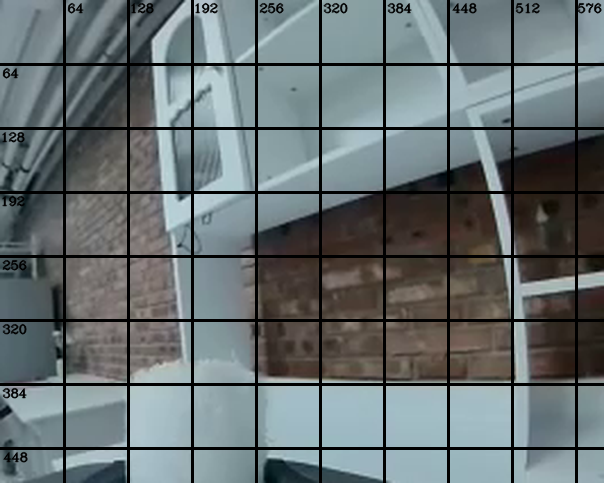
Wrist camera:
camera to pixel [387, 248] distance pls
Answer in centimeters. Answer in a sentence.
Its depth is about 84.6 cm.
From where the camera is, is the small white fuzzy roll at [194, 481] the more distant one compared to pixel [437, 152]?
nope
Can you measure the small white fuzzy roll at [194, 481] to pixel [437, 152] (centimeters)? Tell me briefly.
Close to 65.8 cm.
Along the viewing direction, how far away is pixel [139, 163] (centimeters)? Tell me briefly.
Approximately 153.8 cm.
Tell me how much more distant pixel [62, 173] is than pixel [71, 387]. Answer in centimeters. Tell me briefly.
Just about 82.5 cm.
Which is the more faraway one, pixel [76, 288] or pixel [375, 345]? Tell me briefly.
Probably pixel [76, 288].
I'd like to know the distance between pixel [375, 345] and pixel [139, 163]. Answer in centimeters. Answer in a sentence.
I get 135.0 cm.
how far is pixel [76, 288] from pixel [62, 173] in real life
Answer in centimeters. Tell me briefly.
Looks like 96.1 cm.
